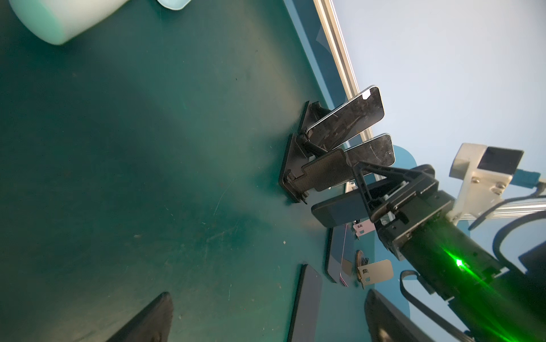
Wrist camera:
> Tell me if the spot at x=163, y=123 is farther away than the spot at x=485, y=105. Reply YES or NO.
NO
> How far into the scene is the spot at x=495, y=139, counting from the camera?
549 millimetres
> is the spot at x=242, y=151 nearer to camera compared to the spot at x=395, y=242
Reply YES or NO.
NO
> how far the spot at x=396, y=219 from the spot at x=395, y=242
22 millimetres
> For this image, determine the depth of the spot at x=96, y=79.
143 millimetres
